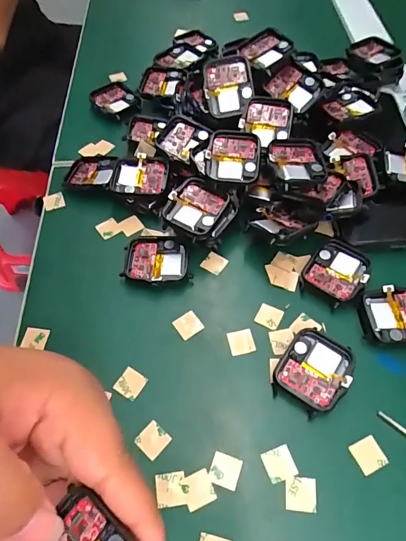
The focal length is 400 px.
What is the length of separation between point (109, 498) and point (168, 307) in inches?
5.08

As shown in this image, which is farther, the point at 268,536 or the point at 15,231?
the point at 15,231

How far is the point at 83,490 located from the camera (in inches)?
6.37

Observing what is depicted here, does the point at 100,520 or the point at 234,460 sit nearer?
the point at 100,520

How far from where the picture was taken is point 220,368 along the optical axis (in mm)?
242

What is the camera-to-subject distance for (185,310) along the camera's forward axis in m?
0.263

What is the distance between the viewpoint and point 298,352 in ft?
0.777

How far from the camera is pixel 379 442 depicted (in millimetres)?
217

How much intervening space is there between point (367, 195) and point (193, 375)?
171 millimetres

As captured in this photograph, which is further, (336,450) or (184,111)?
(184,111)

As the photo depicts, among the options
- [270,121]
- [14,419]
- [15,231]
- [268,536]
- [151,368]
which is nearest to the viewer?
[14,419]

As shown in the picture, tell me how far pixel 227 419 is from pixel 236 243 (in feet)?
0.407

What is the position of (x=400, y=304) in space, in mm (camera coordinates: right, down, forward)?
(125, 21, 252)

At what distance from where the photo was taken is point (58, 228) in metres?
0.304

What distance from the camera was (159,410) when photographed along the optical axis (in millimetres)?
230

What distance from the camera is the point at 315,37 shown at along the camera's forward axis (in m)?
0.618

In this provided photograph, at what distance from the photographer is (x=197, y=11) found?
537 mm

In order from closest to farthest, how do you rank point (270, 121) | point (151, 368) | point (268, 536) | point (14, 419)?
point (14, 419)
point (268, 536)
point (151, 368)
point (270, 121)

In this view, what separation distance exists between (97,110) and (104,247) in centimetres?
15.2

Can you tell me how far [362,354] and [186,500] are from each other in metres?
0.129

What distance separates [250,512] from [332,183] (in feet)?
0.676

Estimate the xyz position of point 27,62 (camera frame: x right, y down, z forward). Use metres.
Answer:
(-0.294, -0.348, 0.668)

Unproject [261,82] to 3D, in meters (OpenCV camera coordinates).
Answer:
(0.046, -0.147, 0.311)
